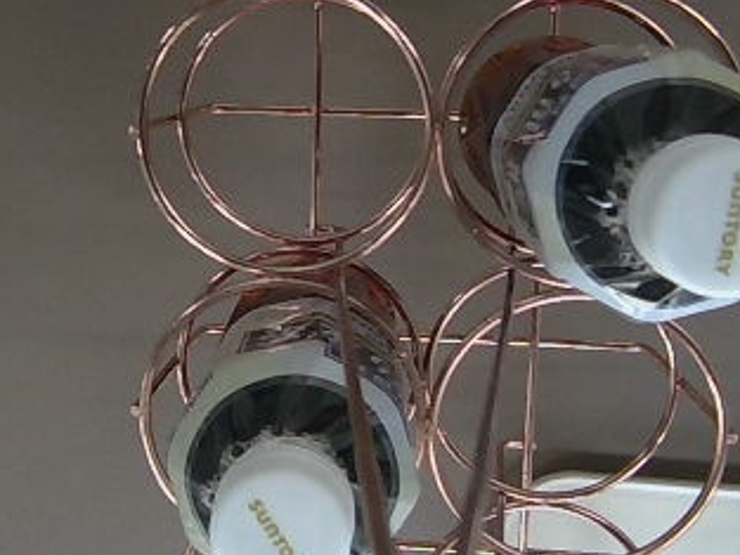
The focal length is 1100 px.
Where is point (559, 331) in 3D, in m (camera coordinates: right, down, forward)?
(0.087, 0.025, 0.513)

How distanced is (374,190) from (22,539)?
0.248 m

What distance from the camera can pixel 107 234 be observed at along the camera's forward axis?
50.0 centimetres

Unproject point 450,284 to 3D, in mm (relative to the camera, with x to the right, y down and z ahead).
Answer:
(36, 3, 503)

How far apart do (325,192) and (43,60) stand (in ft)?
0.450

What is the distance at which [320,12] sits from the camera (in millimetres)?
451

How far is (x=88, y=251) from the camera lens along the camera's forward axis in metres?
0.501

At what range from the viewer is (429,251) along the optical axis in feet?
1.627

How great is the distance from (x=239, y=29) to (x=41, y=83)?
0.312ft

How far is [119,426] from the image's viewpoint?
1.713 ft

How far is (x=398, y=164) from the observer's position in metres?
0.483

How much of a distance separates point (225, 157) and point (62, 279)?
0.330 ft

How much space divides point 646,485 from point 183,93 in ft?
0.918

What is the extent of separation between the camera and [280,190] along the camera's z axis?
1.576ft

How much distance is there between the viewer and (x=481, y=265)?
0.501 m

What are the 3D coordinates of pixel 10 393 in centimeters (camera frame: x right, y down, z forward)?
(-17.2, 5.6, 52.0)

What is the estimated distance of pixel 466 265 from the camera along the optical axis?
499mm

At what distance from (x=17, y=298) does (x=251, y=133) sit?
139 mm
